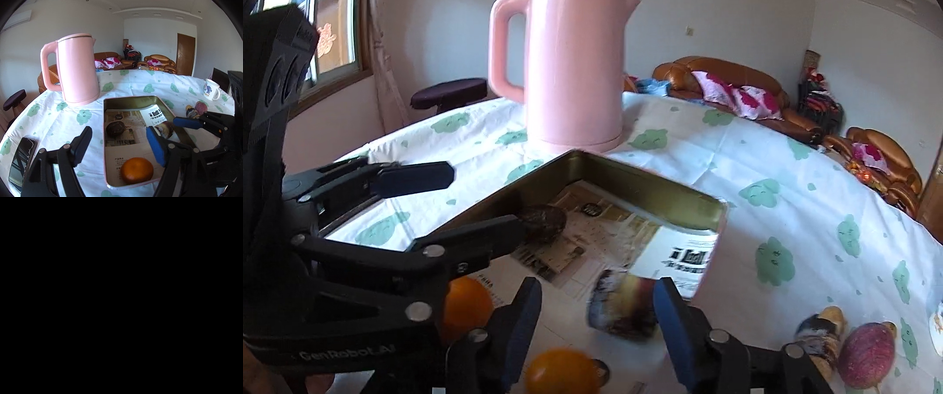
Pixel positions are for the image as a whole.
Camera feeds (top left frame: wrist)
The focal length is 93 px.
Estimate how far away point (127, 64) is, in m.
3.087
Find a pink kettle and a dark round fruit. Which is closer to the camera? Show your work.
Pink kettle: at (77, 69), depth: about 24.0 cm
Dark round fruit: at (115, 129), depth: about 17.6 cm
Depths: 17.6 < 24.0
Closer: dark round fruit
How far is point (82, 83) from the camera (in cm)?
26.6
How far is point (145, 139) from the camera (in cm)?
17.8
